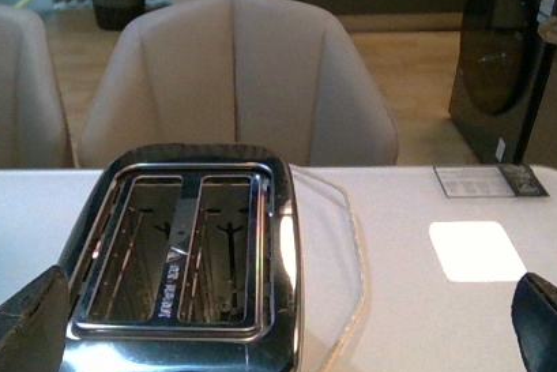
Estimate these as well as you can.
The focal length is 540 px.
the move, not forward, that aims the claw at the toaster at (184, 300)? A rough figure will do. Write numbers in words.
five centimetres left, sixteen centimetres down

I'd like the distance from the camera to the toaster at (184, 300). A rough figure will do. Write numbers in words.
thirty-three centimetres

